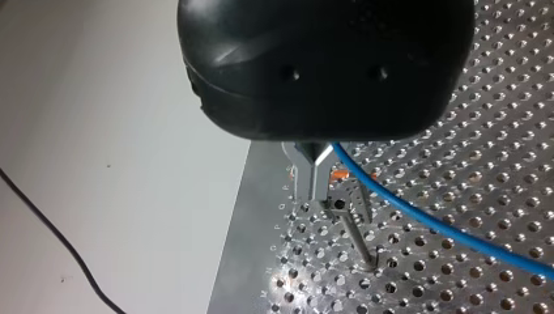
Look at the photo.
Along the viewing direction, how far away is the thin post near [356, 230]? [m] ~0.255 m
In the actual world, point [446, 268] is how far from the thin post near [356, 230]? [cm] ~10.2 cm
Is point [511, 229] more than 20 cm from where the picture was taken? Yes
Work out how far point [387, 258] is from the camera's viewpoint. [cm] ~32.1 cm
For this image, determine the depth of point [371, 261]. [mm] ~320 mm
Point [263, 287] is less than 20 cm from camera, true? No
